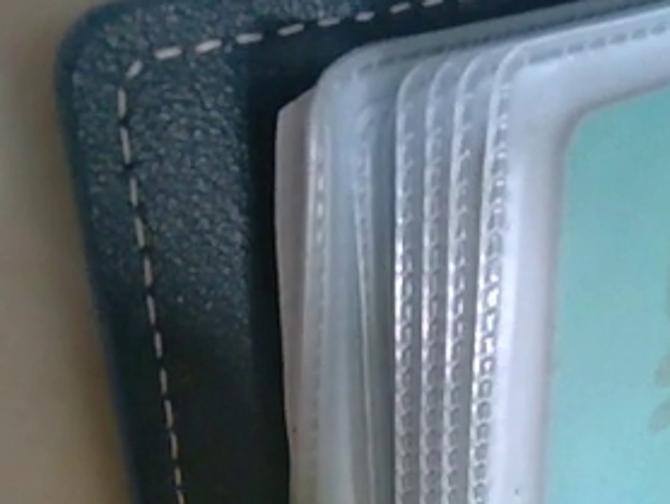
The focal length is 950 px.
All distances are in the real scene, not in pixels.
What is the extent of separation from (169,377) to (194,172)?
0.051ft

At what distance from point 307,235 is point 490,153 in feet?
0.05

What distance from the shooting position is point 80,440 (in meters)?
0.07

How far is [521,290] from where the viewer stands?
74mm

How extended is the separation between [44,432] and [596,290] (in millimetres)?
46

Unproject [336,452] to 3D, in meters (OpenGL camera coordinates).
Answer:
(0.000, -0.016, -0.076)

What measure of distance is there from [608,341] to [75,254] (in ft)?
0.15

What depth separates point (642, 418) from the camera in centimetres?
9.0

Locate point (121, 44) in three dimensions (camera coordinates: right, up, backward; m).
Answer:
(-0.014, 0.013, -0.062)

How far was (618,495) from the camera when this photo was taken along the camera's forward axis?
0.09m

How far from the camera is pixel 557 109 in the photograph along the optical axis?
69 mm

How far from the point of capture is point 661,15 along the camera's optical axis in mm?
74

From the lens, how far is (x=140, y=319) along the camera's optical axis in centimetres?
6.8

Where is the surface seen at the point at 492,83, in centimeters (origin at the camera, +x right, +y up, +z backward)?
(1.1, 1.1, -6.6)

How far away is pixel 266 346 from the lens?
0.07 m

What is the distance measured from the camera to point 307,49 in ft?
0.22

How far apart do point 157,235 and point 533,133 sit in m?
0.03

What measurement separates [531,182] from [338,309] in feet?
0.06
